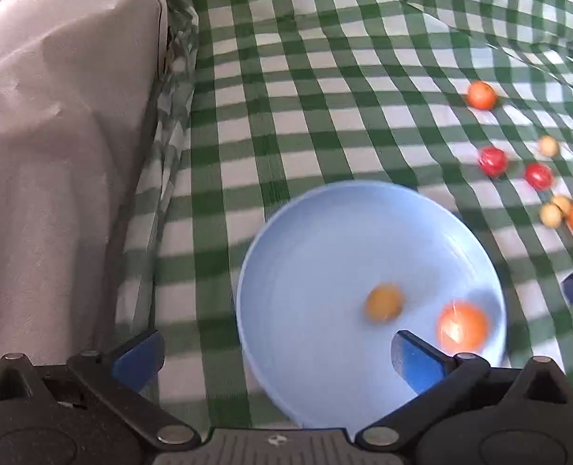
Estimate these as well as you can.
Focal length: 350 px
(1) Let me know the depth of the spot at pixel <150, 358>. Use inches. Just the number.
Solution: 5
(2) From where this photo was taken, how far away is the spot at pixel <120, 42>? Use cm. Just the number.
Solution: 25
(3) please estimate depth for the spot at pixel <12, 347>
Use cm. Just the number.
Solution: 11
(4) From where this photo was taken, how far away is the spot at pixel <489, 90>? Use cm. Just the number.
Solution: 35
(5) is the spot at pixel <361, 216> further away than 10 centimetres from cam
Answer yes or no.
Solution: yes
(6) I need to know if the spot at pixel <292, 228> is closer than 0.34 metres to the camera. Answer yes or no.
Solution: yes
